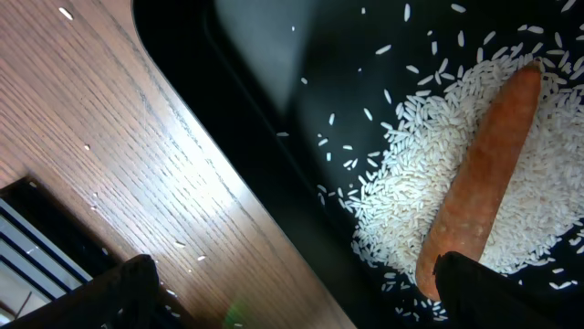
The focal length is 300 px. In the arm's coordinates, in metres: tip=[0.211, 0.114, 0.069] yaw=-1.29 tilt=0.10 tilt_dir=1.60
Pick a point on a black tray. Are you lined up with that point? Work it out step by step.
Black tray: pixel (232, 58)
Spot straight below the gripper: (307, 165)
Offset right in the picture ~ -0.039 m
Offset up in the picture ~ 0.057 m
Picture right, in the arm's axes = (cos(yaw), sin(yaw)) = (cos(-1.29), sin(-1.29)) = (0.277, -0.961)
Picture up, in the arm's axes = (-sin(yaw), cos(yaw)) = (0.961, 0.277)
Move = offset right * picture right + offset up * picture up = -0.039 * (0.277, -0.961) + 0.057 * (0.961, 0.277) = (0.044, 0.053) m
New position = tip + move = (0.211, 0.114) + (0.044, 0.053) = (0.255, 0.167) m
Length of the move = sqrt(0.044**2 + 0.053**2) = 0.069 m
Lined up (within 0.02 m)? 0.069 >= 0.02, so no
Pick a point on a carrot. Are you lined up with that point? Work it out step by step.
Carrot: pixel (465, 217)
Spot straight below the gripper: (307, 165)
Offset right in the picture ~ 0.080 m
Offset up in the picture ~ -0.014 m
Picture right, in the arm's axes = (cos(yaw), sin(yaw)) = (cos(-1.29), sin(-1.29)) = (0.277, -0.961)
Picture up, in the arm's axes = (-sin(yaw), cos(yaw)) = (0.961, 0.277)
Move = offset right * picture right + offset up * picture up = 0.080 * (0.277, -0.961) + (-0.014) * (0.961, 0.277) = (0.009, -0.081) m
New position = tip + move = (0.211, 0.114) + (0.009, -0.081) = (0.220, 0.033) m
Length of the move = sqrt(0.009**2 + (-0.081)**2) = 0.081 m
Lined up (within 0.02 m)? 0.081 >= 0.02, so no
